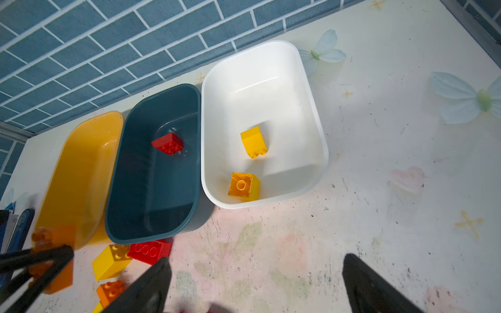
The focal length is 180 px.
Input: Which way should a wrist camera swing, left or right, to re-center its view from the yellow lego located at <253, 140> to the red lego located at <169, 144>?
Output: left
Input: From the camera's view, which side of the gripper, right or left, is opposite the side the red lego located at <169, 144> is on?
Output: right
